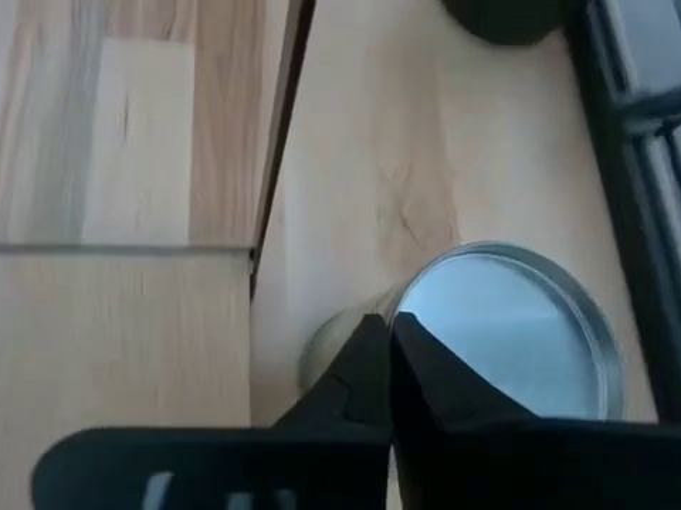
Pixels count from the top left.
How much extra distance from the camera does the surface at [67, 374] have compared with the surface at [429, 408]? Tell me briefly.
Depth-wise, the surface at [67, 374] exceeds the surface at [429, 408] by 7.6 centimeters.
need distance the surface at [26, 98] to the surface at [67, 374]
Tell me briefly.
Taking depth into account, the surface at [26, 98] and the surface at [67, 374] are 14.4 centimeters apart.
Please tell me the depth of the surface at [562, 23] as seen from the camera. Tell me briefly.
In camera coordinates, the surface at [562, 23] has a depth of 26.8 centimeters.
